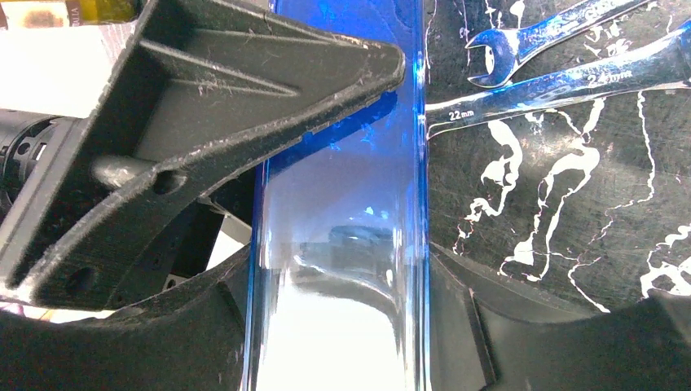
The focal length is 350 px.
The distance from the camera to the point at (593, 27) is 17.3 cm.
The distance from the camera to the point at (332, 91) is 10.7 cm.
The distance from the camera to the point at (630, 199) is 19.2 cm.
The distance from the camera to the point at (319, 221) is 11.9 cm.
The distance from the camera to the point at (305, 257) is 11.8 cm.
